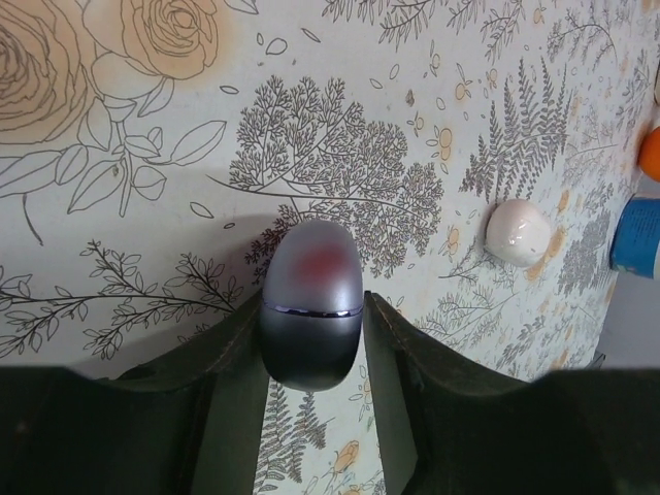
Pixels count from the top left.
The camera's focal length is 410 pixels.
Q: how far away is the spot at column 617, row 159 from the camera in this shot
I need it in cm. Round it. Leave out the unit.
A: 44
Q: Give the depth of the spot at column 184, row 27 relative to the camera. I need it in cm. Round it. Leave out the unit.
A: 11
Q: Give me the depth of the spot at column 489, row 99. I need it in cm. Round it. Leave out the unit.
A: 22
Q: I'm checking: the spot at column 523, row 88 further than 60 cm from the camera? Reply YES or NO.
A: NO
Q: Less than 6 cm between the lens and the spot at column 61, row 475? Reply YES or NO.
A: YES
